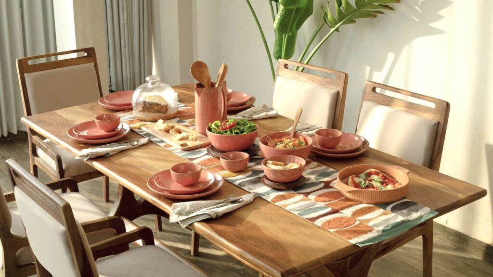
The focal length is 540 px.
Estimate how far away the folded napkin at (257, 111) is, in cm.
246.5
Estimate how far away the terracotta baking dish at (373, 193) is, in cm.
161.2
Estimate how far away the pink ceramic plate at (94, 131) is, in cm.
222.7
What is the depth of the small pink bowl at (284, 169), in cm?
170.7
